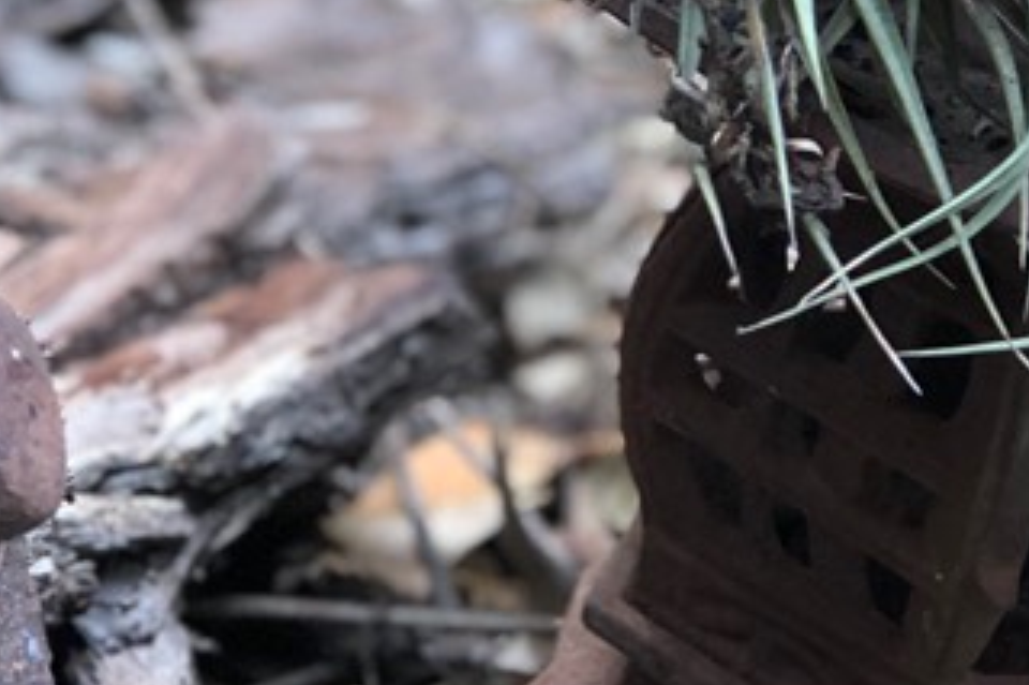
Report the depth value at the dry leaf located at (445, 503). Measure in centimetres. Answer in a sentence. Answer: The z-distance from the camera to the dry leaf located at (445, 503) is 100.5 cm.
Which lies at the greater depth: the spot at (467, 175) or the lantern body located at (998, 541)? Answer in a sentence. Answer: Comparing how far the spot at (467, 175) and the lantern body located at (998, 541) are from the camera, the farther is the spot at (467, 175).
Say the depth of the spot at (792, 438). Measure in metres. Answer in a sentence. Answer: The spot at (792, 438) is at a depth of 0.772 m.
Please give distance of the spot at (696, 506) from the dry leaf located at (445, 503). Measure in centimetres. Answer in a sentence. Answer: Taking depth into account, the spot at (696, 506) and the dry leaf located at (445, 503) are 21.7 cm apart.
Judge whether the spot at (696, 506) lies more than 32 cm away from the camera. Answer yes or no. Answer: yes
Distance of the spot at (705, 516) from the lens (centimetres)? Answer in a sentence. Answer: In this image, the depth of the spot at (705, 516) is roughly 79.3 cm.
